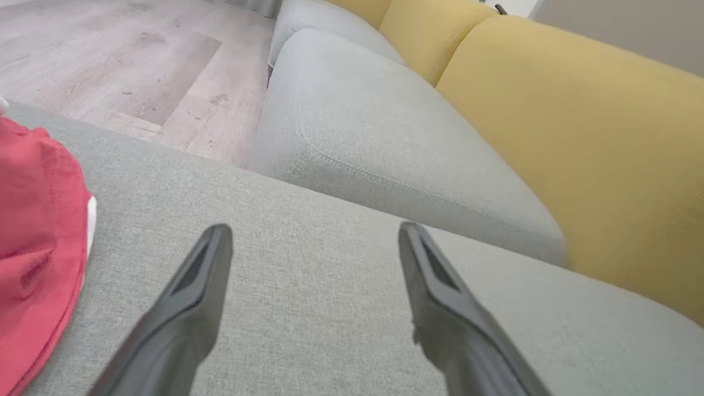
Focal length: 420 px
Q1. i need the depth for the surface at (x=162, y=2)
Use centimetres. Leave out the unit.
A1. 231.1

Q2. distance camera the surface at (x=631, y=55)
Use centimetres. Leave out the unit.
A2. 96.7

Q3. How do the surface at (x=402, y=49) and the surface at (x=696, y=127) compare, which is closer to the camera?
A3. surface at (x=696, y=127)

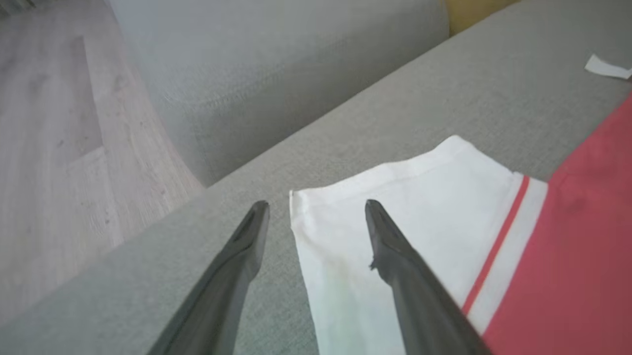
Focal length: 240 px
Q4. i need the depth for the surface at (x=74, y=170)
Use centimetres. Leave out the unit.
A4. 74.4

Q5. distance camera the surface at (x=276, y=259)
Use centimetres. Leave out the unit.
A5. 15.0

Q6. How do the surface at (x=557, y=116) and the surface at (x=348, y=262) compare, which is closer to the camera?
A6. surface at (x=348, y=262)

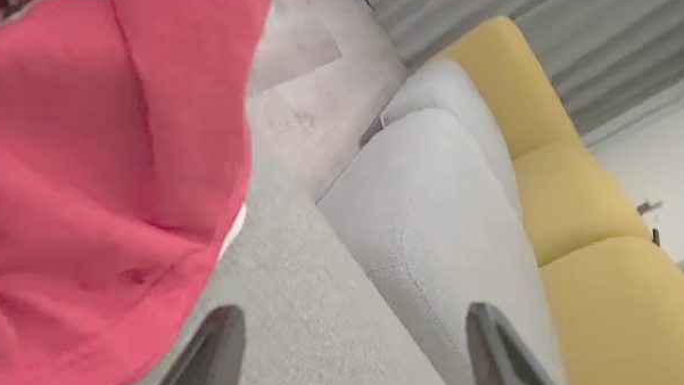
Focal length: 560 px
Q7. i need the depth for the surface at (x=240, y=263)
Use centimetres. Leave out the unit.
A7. 26.9

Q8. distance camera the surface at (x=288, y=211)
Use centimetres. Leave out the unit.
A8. 35.7

